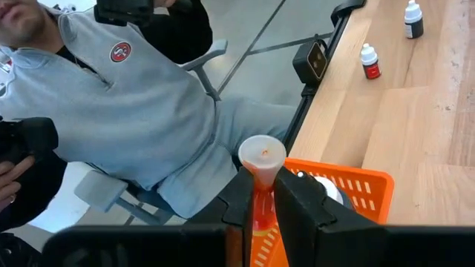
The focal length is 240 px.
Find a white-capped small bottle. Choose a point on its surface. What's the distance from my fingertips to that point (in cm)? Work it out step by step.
Where the fingertips would meet: pixel (261, 175), depth ≈ 10.9 cm
White-capped small bottle: pixel (369, 59), depth ≈ 29.9 cm
Ahead = object depth - fingertip depth = 29.9 - 10.9 = 19.0 cm
Right of the fingertips ≈ 15.5 cm
Down from the fingertips ≈ -11.3 cm
Distance = √(ahead² + right² + down²) = √(19.0² + 15.5² + (-11.3)²) = 27.0 cm
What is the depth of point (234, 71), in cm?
250.8
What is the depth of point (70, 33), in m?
0.601
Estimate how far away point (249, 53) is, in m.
2.578
